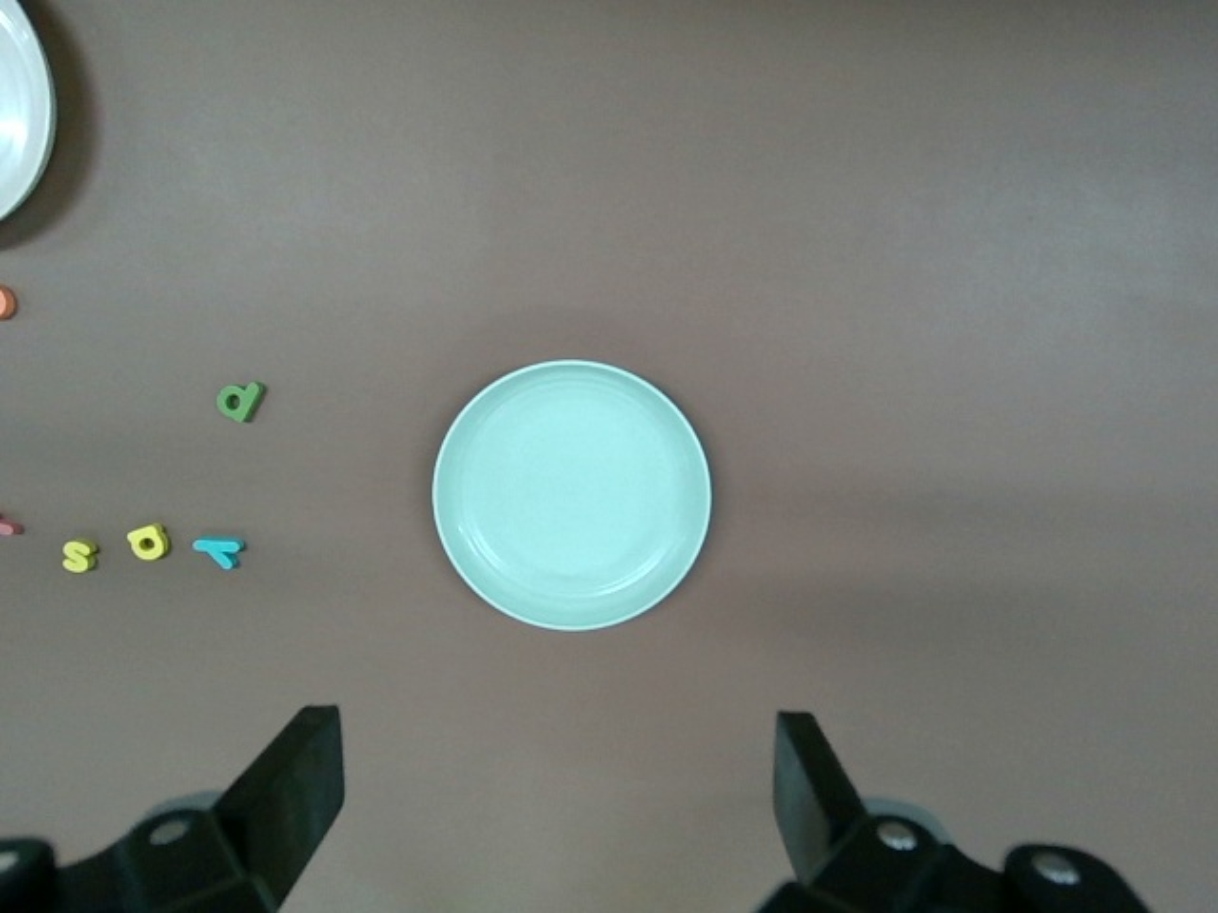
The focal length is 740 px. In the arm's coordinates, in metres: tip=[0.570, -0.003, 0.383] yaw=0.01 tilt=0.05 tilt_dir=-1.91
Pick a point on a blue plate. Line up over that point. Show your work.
Blue plate: pixel (573, 476)
Where the gripper would land: (603, 456)
Error right in the image ≈ -0.021 m
Error up in the image ≈ -0.015 m
Image right, in the arm's axes = (cos(yaw), sin(yaw)) = (cos(0.01), sin(0.01)) = (1.000, 0.010)
Image up, in the arm's axes = (-sin(yaw), cos(yaw)) = (-0.010, 1.000)
Move = error right * image right + error up * image up = -0.021 * (1.000, 0.010) + (-0.015) * (-0.010, 1.000) = (-0.021, -0.015) m
New position = tip + move = (0.570, -0.003) + (-0.021, -0.015) = (0.549, -0.018) m
Length of the move = sqrt((-0.021)^2 + (-0.015)^2) = 0.026 m
Lined up before the move (within 0.02 m)? 0.026 >= 0.02, so no
